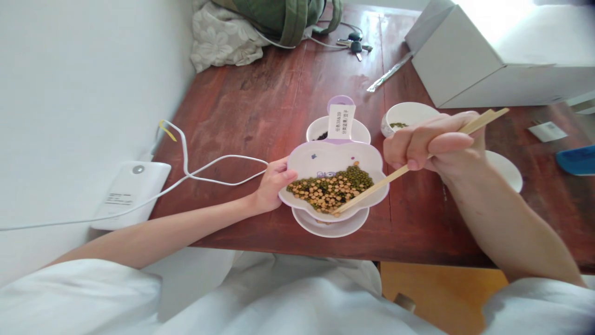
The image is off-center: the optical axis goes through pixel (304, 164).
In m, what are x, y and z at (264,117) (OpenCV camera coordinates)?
(-0.092, -0.142, 0.336)

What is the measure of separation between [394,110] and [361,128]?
0.281 feet

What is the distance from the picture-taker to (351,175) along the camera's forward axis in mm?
220

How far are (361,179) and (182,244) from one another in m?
0.30

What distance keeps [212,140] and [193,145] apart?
0.04 meters

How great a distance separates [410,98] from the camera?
1.248 feet

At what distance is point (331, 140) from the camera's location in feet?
0.57

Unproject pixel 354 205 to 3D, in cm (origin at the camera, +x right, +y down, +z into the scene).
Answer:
(6.9, 7.5, 20.2)

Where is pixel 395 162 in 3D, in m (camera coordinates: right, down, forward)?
(0.097, -0.004, 0.158)

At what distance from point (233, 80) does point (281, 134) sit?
0.23 meters

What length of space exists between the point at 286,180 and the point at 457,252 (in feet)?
1.22

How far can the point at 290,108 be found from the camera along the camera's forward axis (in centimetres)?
34.9

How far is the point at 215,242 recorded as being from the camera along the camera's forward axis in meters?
0.25

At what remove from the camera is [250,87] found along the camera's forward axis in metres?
0.36

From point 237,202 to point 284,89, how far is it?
359mm

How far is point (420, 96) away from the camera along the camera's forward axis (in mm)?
382

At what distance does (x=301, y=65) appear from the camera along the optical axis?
396mm

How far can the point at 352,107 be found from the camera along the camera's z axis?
16.8 cm
